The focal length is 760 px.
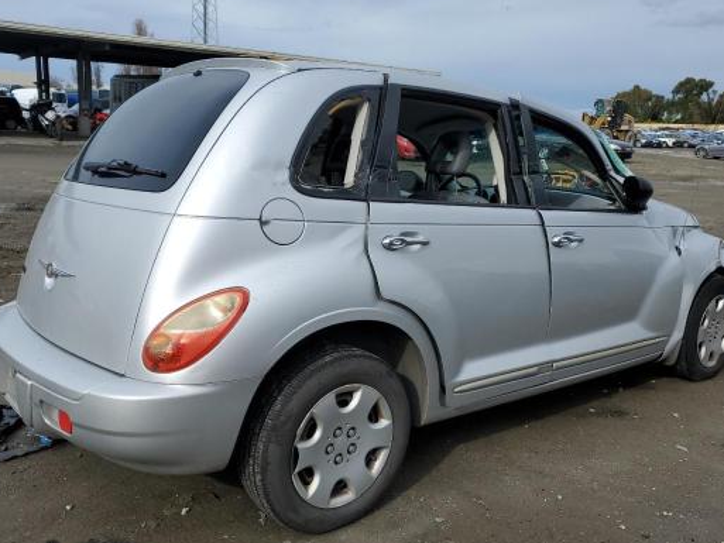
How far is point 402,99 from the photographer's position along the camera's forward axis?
11.3 feet

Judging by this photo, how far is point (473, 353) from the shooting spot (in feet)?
11.4

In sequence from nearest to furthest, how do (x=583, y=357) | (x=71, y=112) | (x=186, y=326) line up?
(x=186, y=326) < (x=583, y=357) < (x=71, y=112)

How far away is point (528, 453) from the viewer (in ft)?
12.7

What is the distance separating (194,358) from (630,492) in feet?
7.02

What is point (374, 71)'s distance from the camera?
10.9 ft

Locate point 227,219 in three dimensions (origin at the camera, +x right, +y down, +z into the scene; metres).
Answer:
(-0.48, -0.19, 2.78)

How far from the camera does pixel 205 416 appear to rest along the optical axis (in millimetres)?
2681

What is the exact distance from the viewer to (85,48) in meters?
34.0

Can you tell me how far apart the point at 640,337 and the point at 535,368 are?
3.11ft

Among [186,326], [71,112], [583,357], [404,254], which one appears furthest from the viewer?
[71,112]

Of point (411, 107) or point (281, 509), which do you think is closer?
point (281, 509)

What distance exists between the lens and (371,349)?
3217mm

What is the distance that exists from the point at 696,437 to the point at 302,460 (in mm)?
2404

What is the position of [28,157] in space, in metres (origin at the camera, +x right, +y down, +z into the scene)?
(-9.90, -3.39, 23.06)

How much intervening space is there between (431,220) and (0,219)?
9465 mm

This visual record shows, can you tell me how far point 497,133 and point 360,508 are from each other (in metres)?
1.91

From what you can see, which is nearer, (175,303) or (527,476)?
(175,303)

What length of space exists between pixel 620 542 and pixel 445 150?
6.50 feet

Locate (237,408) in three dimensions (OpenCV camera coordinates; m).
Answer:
(-0.45, 0.49, 2.75)

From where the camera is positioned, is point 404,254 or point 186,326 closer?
point 186,326

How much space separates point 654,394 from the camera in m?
4.78

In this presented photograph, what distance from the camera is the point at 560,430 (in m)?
4.18
